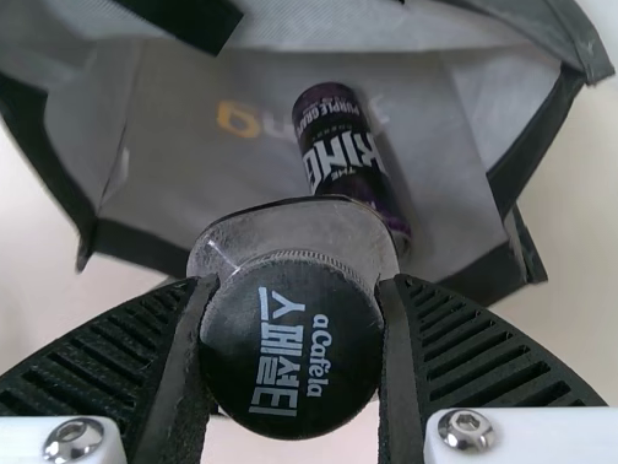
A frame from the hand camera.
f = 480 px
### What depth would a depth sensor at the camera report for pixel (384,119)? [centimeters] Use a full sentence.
Pixel (384,119) is at a depth of 37.9 centimetres.

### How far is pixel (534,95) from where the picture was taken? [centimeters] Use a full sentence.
The photo places pixel (534,95) at a depth of 20.8 centimetres.

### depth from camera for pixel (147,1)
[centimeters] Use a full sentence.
Measured from the camera, pixel (147,1) is 17.9 centimetres away.

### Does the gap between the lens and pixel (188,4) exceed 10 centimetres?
Yep.

